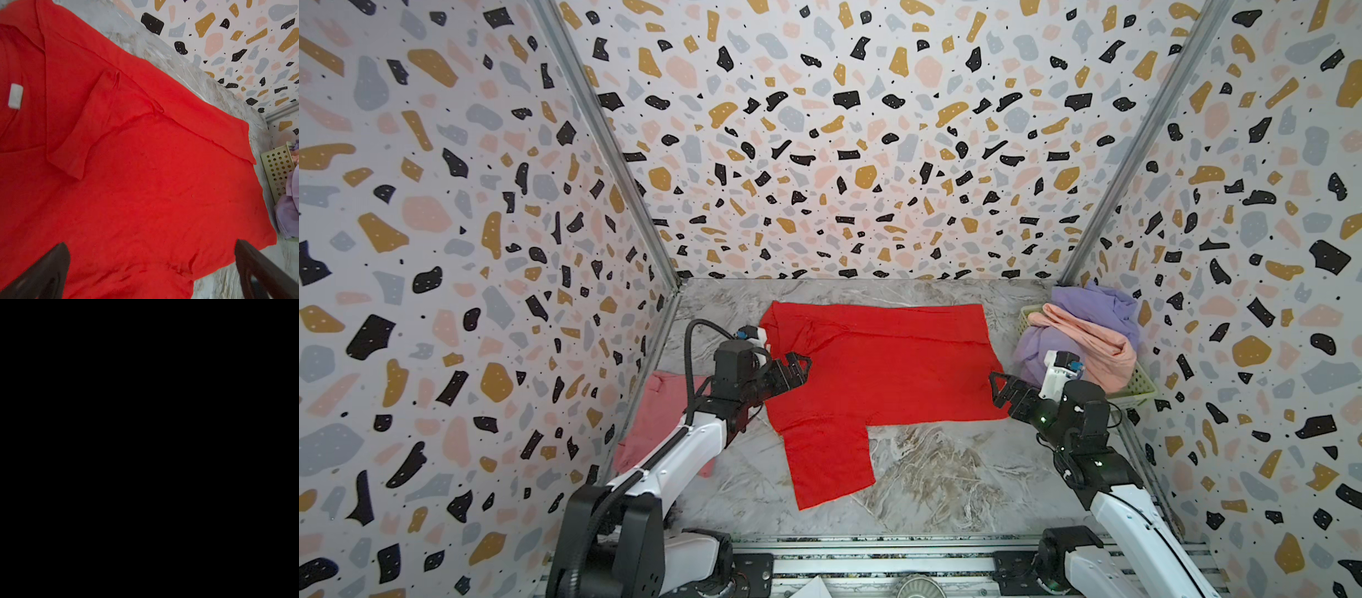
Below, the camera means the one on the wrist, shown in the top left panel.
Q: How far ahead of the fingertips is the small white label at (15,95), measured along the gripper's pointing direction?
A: 13.8 cm
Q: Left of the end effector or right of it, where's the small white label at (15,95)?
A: left
